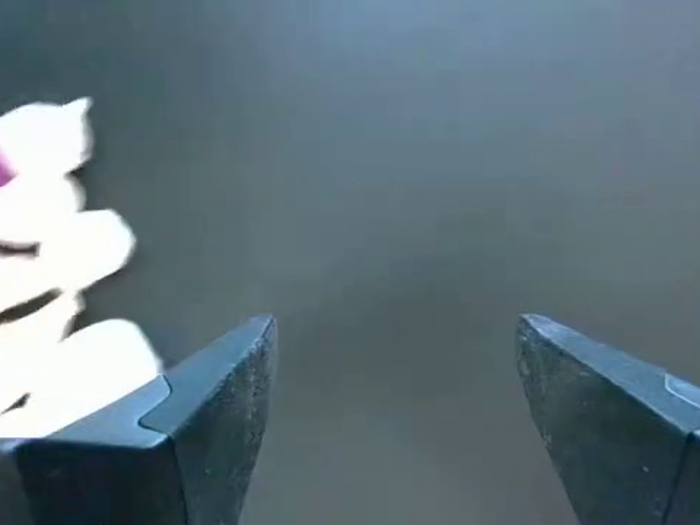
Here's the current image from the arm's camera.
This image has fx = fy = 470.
Checking: how far is the spot at (79, 66) from the spot at (391, 366), in inches? Answer in a sentence. Answer: The distance is about 9.5 in.
I'd like the distance from the camera to the spot at (390, 395). [inches] Tell me briefly. Answer: 9.9 in.
How much distance lies between the spot at (35, 250) and the spot at (441, 266), point to point, in inches? Tell me briefly. Answer: roughly 8.3 in
I want to know how far the spot at (391, 366) is from the camera. [inches] Tell me briefly. Answer: 10.0 in from the camera.
What depth does the camera see the spot at (441, 266) at, in inches? Answer in a sentence. Answer: It's about 10.0 in away.
Depth of the spot at (305, 467) from the viewer, in inches? Tell me briefly. Answer: Somewhere near 10.0 in.
From this vantage point, how far off is the spot at (266, 200), in inches? Tell me briefly. Answer: Estimated at 10.3 in.
